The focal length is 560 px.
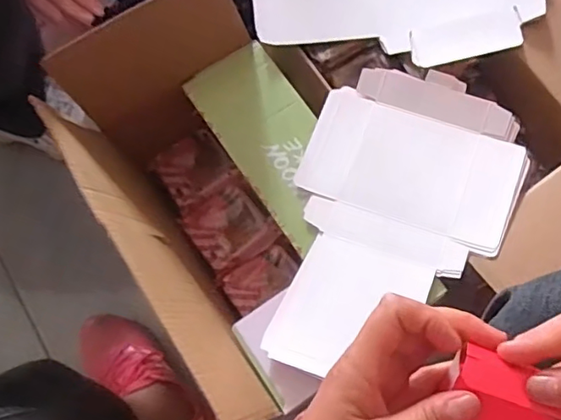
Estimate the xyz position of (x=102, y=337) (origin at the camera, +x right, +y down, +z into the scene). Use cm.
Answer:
(-21.8, 16.7, 77.9)

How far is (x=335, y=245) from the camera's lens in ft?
1.964

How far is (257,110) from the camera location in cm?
67.4

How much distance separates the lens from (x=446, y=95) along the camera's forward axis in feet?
2.035

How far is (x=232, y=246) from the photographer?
708mm

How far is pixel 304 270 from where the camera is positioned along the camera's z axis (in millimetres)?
593

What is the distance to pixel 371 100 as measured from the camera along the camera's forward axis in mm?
642

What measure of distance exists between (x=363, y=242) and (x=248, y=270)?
0.168 metres

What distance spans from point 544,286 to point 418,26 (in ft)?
1.469

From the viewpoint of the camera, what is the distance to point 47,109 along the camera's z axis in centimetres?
62.2

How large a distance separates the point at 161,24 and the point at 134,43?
1.43 inches

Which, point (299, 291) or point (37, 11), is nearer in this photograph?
point (299, 291)

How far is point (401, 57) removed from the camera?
2.247ft

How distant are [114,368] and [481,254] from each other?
474 millimetres

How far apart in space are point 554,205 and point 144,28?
0.493 metres

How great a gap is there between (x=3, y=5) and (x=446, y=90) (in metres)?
0.553

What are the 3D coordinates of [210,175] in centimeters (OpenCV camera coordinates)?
(-8.1, -4.3, 75.5)

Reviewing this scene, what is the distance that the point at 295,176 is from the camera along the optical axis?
63.2cm

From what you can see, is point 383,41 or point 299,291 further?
point 383,41

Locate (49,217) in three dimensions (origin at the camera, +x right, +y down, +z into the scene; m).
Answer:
(-0.333, 0.015, 0.938)
